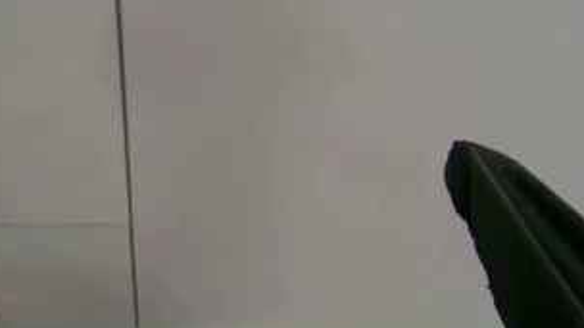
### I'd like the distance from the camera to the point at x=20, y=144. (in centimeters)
I'd estimate 44.3 cm.

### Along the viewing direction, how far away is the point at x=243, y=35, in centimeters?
It's about 40.6 cm away.

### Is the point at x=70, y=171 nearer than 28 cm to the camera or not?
no

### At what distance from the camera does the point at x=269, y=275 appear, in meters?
The camera is 0.668 m from the point at x=269, y=275.

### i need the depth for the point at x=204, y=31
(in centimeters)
39.8 cm or so.

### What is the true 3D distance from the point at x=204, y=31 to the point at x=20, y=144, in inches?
I get 6.6 in.

